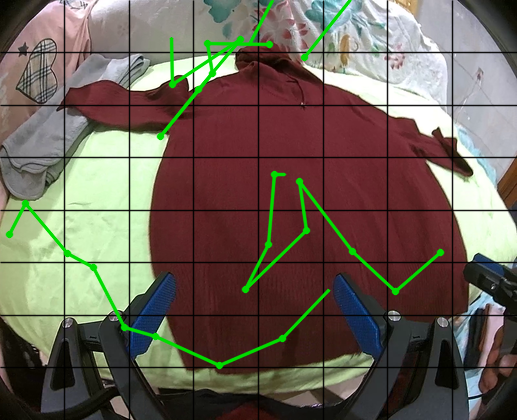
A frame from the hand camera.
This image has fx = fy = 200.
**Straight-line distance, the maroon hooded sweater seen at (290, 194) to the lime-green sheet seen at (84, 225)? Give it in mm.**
265mm

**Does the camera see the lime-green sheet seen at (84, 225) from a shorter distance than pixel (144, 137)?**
Yes

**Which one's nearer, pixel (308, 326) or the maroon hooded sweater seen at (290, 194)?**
Pixel (308, 326)

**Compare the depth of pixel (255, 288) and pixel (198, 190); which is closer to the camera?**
Pixel (255, 288)

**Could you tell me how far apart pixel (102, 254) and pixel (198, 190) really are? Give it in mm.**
136mm

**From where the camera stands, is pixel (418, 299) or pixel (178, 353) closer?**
Pixel (178, 353)

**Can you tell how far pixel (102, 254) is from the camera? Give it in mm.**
176mm

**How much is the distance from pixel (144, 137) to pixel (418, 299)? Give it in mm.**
467mm

